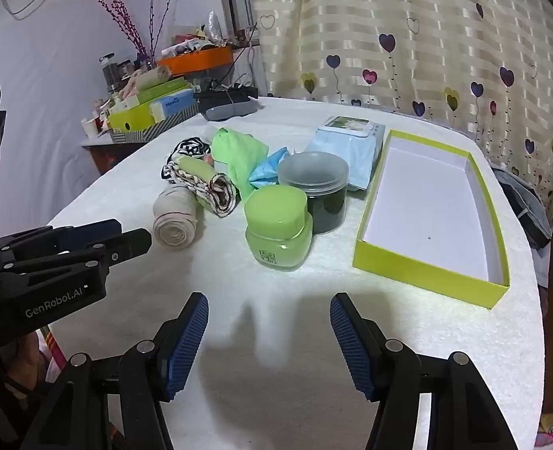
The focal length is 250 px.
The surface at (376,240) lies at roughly 23 cm from the camera.
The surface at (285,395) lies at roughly 13 cm from the camera.
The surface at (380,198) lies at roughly 27 cm from the camera.
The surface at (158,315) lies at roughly 19 cm from the camera.
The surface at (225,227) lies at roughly 26 cm from the camera.
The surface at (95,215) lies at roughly 32 cm from the camera.
